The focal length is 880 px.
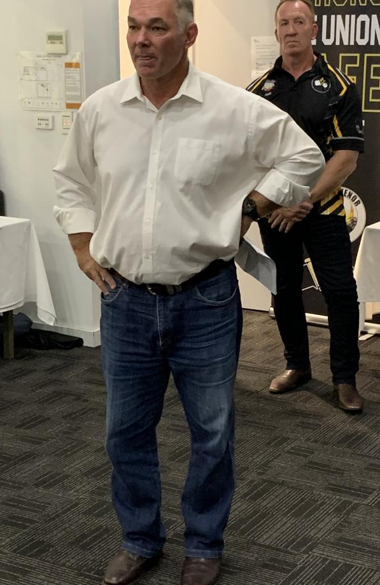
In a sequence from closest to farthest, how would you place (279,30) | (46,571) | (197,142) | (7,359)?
1. (197,142)
2. (46,571)
3. (279,30)
4. (7,359)

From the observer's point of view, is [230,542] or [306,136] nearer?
[306,136]

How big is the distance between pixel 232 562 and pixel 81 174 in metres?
1.15

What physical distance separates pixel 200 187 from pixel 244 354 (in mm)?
2437

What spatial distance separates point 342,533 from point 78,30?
2769 mm

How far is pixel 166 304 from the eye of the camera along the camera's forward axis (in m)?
2.09

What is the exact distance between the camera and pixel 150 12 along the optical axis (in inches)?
75.5

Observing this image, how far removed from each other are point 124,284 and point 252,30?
311 cm

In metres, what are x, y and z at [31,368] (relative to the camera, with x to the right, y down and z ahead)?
(-0.76, 0.36, 4.22)

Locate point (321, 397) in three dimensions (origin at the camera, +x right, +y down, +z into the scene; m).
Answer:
(0.56, 0.45, 3.77)

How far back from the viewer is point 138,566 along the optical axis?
2.34 metres

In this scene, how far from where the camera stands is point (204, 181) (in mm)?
2028

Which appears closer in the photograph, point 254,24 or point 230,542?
point 230,542

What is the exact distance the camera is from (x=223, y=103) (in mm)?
2039

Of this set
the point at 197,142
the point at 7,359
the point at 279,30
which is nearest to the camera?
the point at 197,142

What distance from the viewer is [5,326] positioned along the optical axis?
4338mm

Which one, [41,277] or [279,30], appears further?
[41,277]

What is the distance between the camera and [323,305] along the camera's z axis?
4.91m

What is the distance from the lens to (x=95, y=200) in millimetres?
2311

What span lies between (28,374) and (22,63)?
161 cm

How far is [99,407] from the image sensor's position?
3687 mm

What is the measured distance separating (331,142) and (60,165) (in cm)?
158

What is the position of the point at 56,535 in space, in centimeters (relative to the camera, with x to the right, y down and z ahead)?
(-39, 72, 261)
